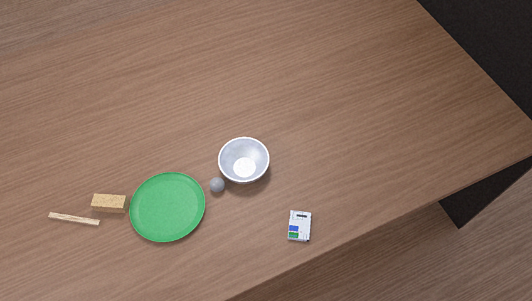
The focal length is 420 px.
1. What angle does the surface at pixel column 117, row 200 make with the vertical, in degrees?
90
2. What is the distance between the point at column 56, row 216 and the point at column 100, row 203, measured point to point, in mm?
112
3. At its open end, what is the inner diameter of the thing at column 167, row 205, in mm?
176
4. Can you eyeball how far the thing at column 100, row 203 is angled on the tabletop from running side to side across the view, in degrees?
4
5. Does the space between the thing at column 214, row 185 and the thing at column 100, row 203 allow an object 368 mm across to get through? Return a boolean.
false
